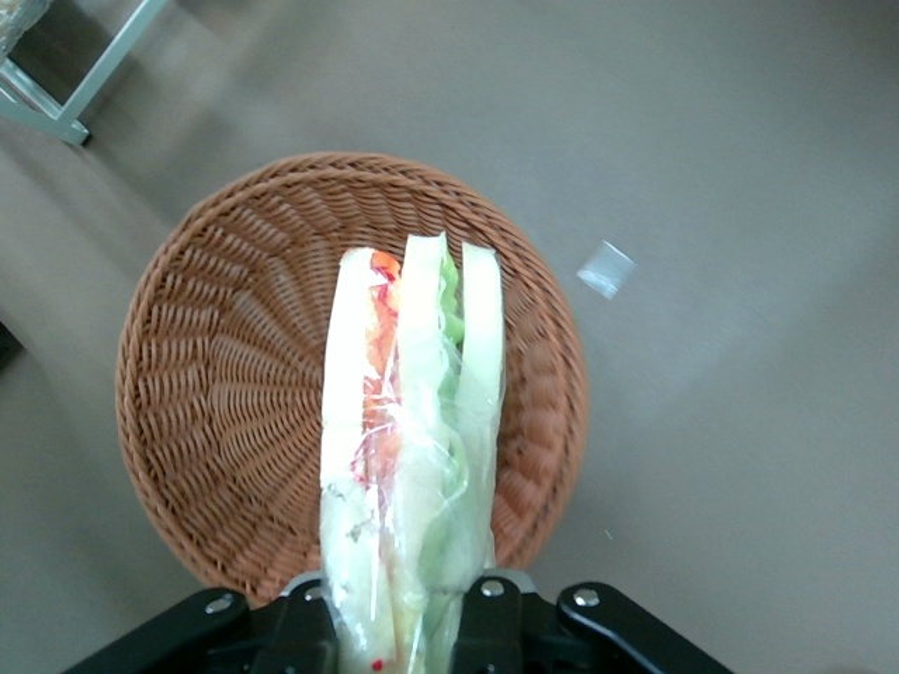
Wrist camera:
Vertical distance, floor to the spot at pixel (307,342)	0.019m
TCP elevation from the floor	0.212m
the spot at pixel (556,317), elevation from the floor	0.058m
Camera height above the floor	0.371m
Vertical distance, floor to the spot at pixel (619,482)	0.000m
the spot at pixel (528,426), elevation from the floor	0.024m
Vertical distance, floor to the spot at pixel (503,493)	0.025m
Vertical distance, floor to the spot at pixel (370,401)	0.244m
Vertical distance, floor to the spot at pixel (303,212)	0.031m
